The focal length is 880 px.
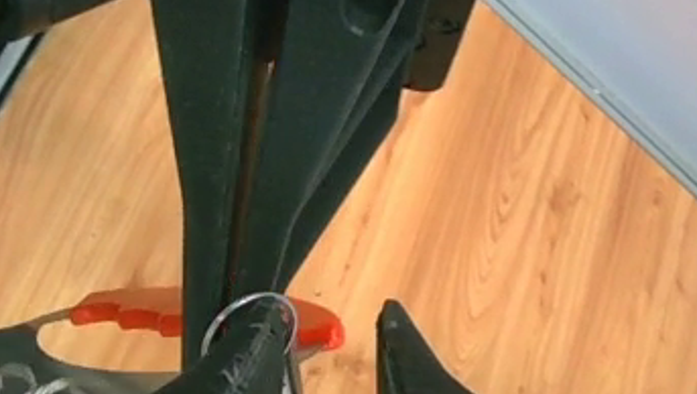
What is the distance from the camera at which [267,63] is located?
0.143 meters

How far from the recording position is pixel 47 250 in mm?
496

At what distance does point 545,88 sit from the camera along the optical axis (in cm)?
76.1

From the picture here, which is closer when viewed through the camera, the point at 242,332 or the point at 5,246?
the point at 242,332

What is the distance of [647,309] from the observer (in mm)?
818

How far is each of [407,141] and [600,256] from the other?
0.787 feet

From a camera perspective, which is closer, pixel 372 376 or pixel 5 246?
pixel 5 246

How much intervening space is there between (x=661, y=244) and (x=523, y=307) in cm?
20.4

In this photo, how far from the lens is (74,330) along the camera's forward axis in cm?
50.1

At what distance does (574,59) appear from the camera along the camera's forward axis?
80.9 cm

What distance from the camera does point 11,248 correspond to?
0.485 metres

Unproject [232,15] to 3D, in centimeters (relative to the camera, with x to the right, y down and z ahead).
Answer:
(-1.7, -2.7, 13.2)

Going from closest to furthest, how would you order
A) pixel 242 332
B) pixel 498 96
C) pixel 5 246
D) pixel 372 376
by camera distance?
1. pixel 242 332
2. pixel 5 246
3. pixel 372 376
4. pixel 498 96

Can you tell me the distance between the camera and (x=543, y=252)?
73.8 cm

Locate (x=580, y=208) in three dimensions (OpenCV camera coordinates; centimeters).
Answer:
(20.5, 1.0, 77.3)

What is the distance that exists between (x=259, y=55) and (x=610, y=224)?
27.72 inches

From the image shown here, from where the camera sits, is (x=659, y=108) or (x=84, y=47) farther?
(x=659, y=108)

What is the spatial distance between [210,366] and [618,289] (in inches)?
29.13

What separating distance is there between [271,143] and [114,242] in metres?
0.402

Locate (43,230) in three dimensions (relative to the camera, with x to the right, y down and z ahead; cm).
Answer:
(-17.2, 1.9, 49.7)

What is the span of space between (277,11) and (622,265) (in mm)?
720

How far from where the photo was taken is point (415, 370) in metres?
0.106

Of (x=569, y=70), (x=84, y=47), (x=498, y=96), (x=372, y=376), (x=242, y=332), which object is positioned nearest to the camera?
(x=242, y=332)
